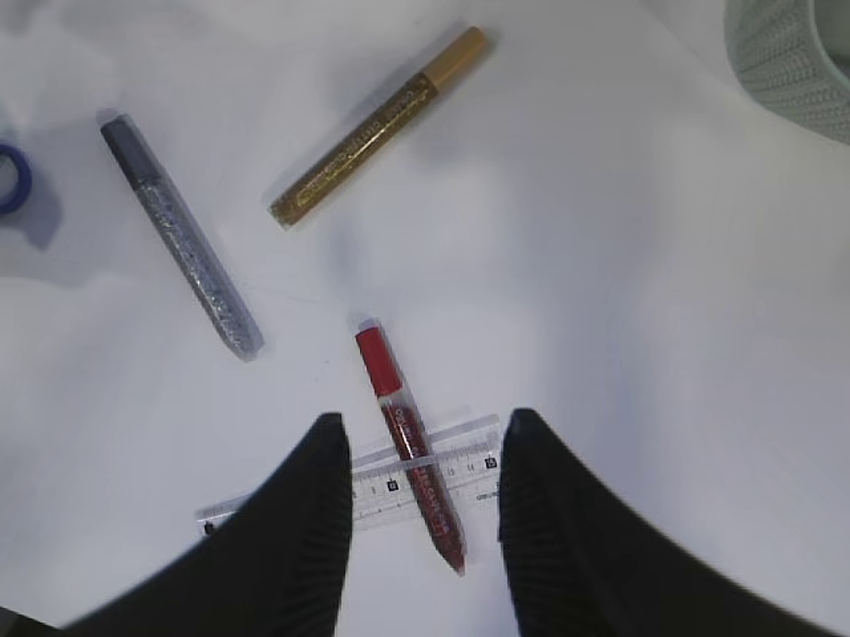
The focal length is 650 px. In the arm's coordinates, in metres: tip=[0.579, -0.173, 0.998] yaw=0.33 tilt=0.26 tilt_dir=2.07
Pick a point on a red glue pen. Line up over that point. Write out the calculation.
Red glue pen: pixel (391, 390)
Going straight down, the gripper lands at: (431, 273)
Gap right in the image: about -0.019 m
Gap up in the image: about -0.057 m
Image right, in the arm's axes = (cos(yaw), sin(yaw)) = (cos(0.33), sin(0.33)) = (0.946, 0.324)
Image up, in the arm's axes = (-sin(yaw), cos(yaw)) = (-0.324, 0.946)
Move = gap right * image right + gap up * image up = -0.019 * (0.946, 0.324) + (-0.057) * (-0.324, 0.946) = (0.000, -0.060) m
Target = tip + move = (0.579, -0.173) + (0.000, -0.060) = (0.579, -0.233) m
Distance to move = sqrt(0.000^2 + (-0.060)^2) = 0.060 m
Lined up to begin with (within 0.02 m)? 0.060 >= 0.02, so no
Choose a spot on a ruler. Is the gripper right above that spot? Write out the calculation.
Ruler: pixel (468, 447)
Going straight down, the gripper lands at: (431, 273)
Gap right in the image: about 0.018 m
Gap up in the image: about -0.086 m
Image right, in the arm's axes = (cos(yaw), sin(yaw)) = (cos(0.33), sin(0.33)) = (0.946, 0.324)
Image up, in the arm's axes = (-sin(yaw), cos(yaw)) = (-0.324, 0.946)
Move = gap right * image right + gap up * image up = 0.018 * (0.946, 0.324) + (-0.086) * (-0.324, 0.946) = (0.045, -0.076) m
Target = tip + move = (0.579, -0.173) + (0.045, -0.076) = (0.624, -0.249) m
Distance to move = sqrt(0.045^2 + (-0.076)^2) = 0.088 m
Lined up (within 0.02 m)? 0.088 >= 0.02, so no
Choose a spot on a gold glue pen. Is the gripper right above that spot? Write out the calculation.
Gold glue pen: pixel (458, 56)
Going straight down, the gripper lands at: (431, 273)
Gap right in the image: about 0.013 m
Gap up in the image: about 0.101 m
Image right, in the arm's axes = (cos(yaw), sin(yaw)) = (cos(0.33), sin(0.33)) = (0.946, 0.324)
Image up, in the arm's axes = (-sin(yaw), cos(yaw)) = (-0.324, 0.946)
Move = gap right * image right + gap up * image up = 0.013 * (0.946, 0.324) + 0.101 * (-0.324, 0.946) = (-0.020, 0.100) m
Target = tip + move = (0.579, -0.173) + (-0.020, 0.100) = (0.559, -0.073) m
Distance to move = sqrt((-0.020)^2 + 0.100^2) = 0.102 m
Lined up (within 0.02 m)? 0.102 >= 0.02, so no
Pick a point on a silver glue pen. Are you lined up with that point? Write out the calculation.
Silver glue pen: pixel (161, 199)
Going straight down, the gripper lands at: (431, 273)
Gap right in the image: about -0.130 m
Gap up in the image: about 0.035 m
Image right, in the arm's axes = (cos(yaw), sin(yaw)) = (cos(0.33), sin(0.33)) = (0.946, 0.324)
Image up, in the arm's axes = (-sin(yaw), cos(yaw)) = (-0.324, 0.946)
Move = gap right * image right + gap up * image up = -0.130 * (0.946, 0.324) + 0.035 * (-0.324, 0.946) = (-0.134, -0.009) m
Target = tip + move = (0.579, -0.173) + (-0.134, -0.009) = (0.445, -0.182) m
Distance to move = sqrt((-0.134)^2 + (-0.009)^2) = 0.134 m
Lined up (within 0.02 m)? 0.134 >= 0.02, so no
